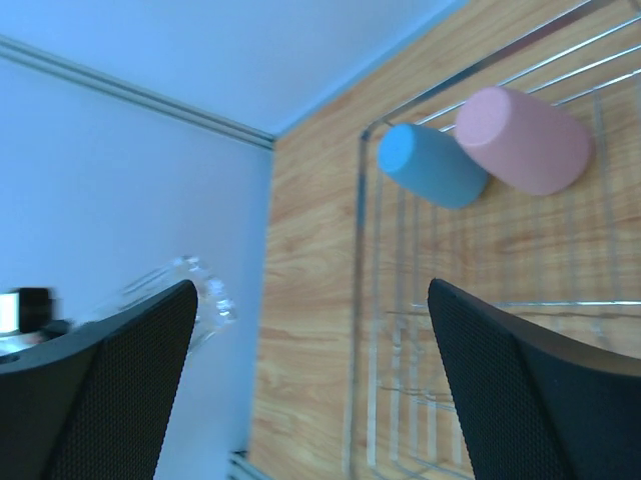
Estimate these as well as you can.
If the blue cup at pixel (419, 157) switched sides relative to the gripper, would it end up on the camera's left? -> Yes
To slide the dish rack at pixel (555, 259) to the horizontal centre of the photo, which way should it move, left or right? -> Left
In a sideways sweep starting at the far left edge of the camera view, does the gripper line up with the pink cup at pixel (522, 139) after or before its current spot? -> After
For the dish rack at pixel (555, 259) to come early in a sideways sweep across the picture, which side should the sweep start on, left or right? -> Right
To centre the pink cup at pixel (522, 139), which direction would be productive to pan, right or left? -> Right
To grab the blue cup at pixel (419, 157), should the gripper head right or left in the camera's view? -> Right
